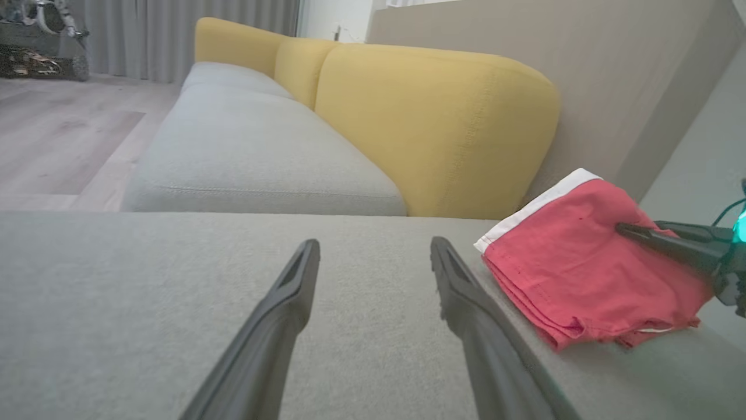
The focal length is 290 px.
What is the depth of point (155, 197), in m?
0.45
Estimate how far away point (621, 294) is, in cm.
26.1
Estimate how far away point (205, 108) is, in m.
0.84
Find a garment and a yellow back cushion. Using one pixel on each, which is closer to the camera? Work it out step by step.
Garment: pixel (572, 262), depth ≈ 28.5 cm
Yellow back cushion: pixel (436, 122), depth ≈ 66.7 cm
Compare the depths: 28.5 < 66.7
Closer: garment
